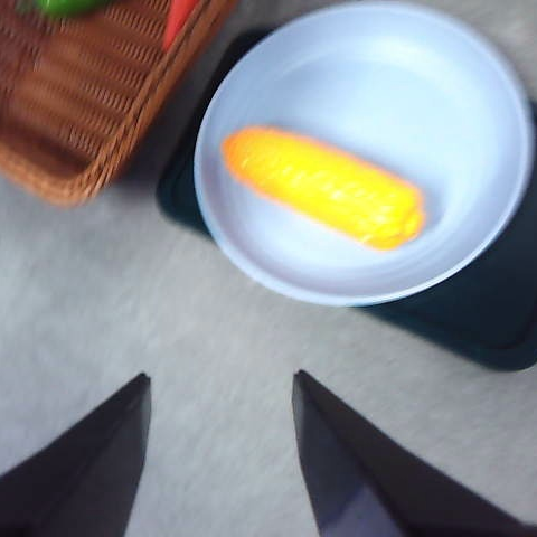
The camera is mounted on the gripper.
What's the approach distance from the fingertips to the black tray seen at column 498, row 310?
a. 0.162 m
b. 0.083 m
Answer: a. 0.162 m
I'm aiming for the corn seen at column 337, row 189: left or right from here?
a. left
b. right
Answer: b. right
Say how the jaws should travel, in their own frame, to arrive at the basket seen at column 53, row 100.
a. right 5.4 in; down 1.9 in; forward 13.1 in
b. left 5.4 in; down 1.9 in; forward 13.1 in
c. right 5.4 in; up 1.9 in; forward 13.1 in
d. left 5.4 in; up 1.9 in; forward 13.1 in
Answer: d. left 5.4 in; up 1.9 in; forward 13.1 in
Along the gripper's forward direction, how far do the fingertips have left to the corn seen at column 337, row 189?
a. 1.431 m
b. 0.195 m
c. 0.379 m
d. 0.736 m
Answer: b. 0.195 m
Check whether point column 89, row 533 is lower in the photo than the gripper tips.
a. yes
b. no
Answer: a. yes
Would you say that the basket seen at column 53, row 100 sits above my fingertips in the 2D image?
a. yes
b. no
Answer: a. yes
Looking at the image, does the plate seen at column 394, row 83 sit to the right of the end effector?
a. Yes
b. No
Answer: a. Yes
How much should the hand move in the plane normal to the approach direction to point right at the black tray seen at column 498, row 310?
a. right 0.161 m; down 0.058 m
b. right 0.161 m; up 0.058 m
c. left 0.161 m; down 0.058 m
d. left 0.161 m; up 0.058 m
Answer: a. right 0.161 m; down 0.058 m
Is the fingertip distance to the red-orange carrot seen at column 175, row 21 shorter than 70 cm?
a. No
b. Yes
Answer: b. Yes
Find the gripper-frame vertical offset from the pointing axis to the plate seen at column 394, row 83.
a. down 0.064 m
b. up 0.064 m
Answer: b. up 0.064 m
